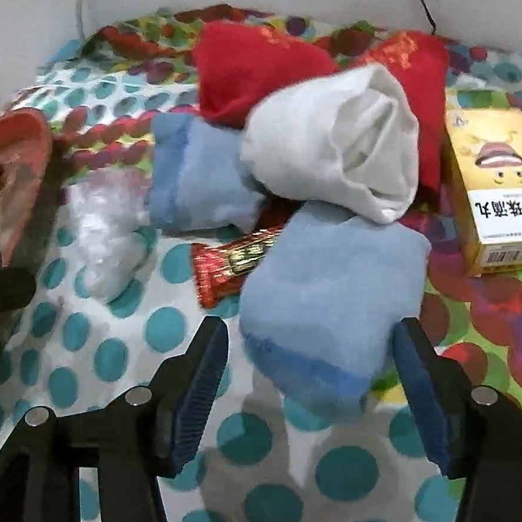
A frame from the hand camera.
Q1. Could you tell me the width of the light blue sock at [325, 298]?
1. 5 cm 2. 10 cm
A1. 1

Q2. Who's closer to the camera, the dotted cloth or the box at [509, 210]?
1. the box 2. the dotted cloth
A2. 2

